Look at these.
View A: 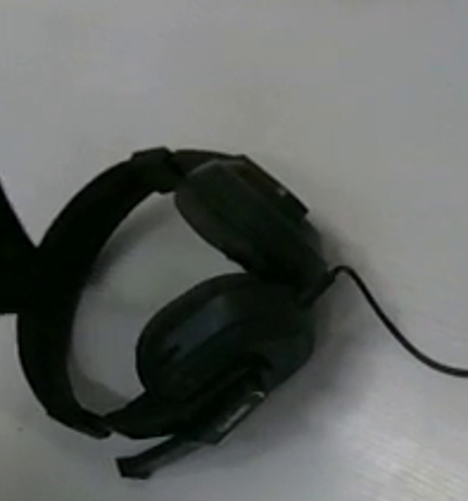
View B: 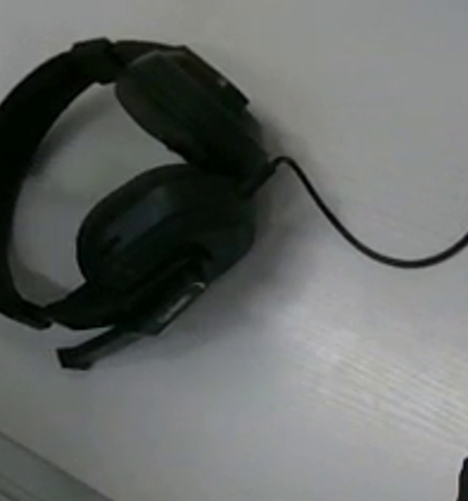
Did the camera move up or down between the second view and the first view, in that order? Up.
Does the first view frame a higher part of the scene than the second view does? Yes.
